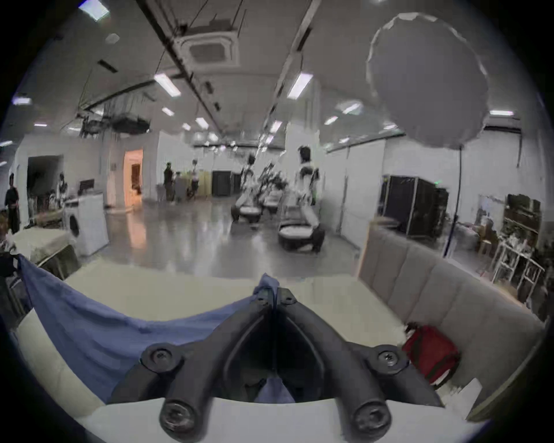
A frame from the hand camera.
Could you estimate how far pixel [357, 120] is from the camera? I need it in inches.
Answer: 258.3 inches
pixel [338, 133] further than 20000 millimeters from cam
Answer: no
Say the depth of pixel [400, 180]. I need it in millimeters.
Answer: 3101 millimeters
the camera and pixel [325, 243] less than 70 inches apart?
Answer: no
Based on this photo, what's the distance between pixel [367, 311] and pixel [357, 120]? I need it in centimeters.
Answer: 886.5 centimeters
